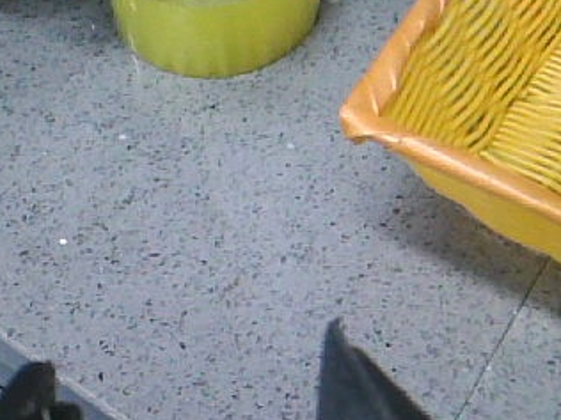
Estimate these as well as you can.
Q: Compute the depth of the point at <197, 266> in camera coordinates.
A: 37.2 centimetres
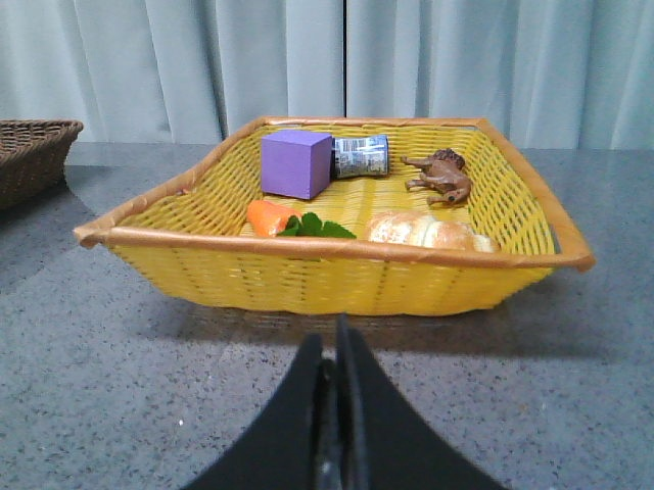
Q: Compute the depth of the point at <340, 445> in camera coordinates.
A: 10.1 centimetres
